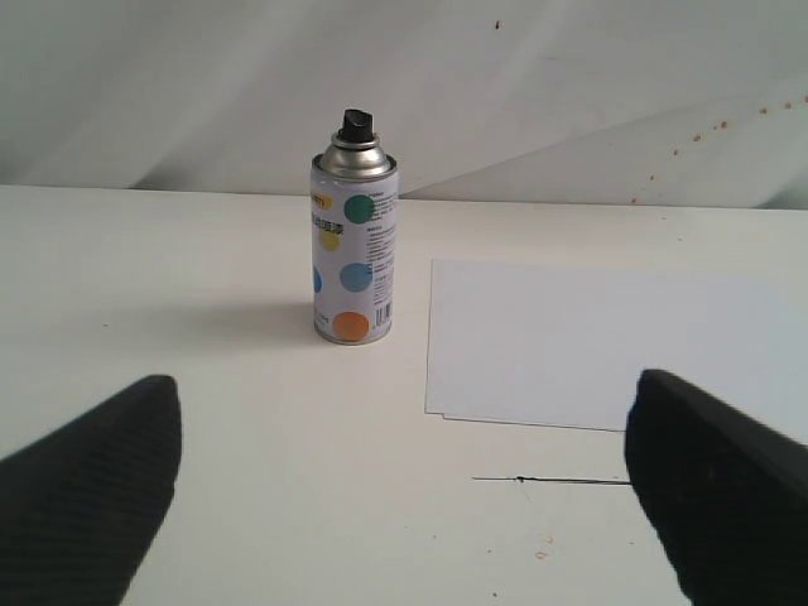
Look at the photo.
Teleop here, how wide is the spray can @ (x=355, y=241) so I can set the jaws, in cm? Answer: 5.8
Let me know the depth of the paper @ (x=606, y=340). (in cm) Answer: 47.9
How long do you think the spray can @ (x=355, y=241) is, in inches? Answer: 6.6
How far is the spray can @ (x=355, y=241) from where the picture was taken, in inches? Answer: 16.5
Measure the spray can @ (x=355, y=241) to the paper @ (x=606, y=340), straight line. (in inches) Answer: 8.3
